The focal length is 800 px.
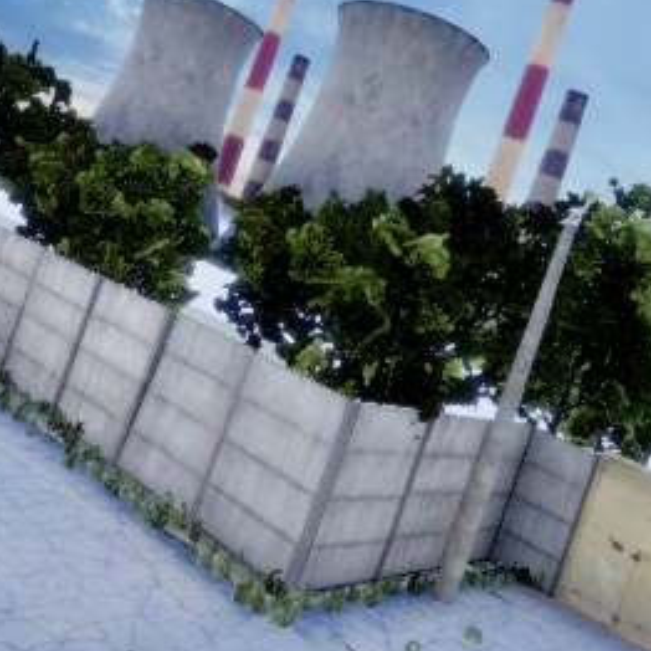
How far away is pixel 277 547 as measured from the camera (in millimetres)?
15625

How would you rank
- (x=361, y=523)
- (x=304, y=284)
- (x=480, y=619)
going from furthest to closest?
(x=304, y=284), (x=480, y=619), (x=361, y=523)

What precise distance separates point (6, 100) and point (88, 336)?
48.0 ft

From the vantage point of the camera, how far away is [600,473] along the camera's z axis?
20.7 metres

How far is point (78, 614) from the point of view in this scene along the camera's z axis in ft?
39.6

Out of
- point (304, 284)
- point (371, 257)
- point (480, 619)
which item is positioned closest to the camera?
point (480, 619)

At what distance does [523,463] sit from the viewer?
2196 centimetres

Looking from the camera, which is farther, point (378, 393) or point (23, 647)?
point (378, 393)

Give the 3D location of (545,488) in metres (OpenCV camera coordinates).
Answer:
(5.68, 4.06, 21.54)

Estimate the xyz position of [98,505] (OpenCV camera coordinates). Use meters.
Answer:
(-4.49, 3.44, 16.11)

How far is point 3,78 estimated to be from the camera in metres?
33.4

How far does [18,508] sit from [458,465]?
9694 millimetres

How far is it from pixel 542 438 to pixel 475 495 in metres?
4.72

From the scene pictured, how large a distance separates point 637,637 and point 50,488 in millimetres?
13853

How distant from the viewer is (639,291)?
24901mm

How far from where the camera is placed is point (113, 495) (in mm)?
16885

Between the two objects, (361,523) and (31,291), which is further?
(31,291)

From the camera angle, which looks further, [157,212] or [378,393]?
[157,212]

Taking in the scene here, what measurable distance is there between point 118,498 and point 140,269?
791 centimetres

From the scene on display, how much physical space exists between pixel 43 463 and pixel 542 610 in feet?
39.5

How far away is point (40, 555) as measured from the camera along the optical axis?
1334cm

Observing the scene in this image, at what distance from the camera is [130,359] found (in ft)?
61.8

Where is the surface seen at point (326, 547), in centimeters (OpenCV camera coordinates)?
(0, 412, 1584)
